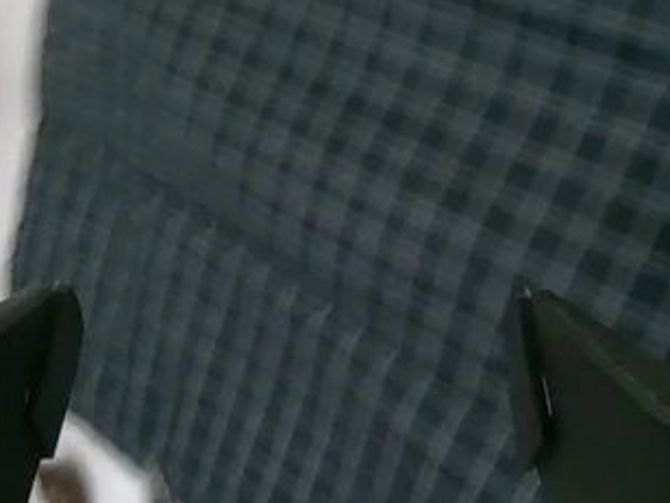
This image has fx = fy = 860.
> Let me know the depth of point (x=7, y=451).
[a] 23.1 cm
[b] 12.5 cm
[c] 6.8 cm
b
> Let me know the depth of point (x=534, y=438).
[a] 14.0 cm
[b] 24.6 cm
a
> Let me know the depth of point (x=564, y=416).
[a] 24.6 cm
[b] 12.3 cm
b
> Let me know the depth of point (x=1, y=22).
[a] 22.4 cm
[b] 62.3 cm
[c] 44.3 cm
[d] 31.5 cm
c
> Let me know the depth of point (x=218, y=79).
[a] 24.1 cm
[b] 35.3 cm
b
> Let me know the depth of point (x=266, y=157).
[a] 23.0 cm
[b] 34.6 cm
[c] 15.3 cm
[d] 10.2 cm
b
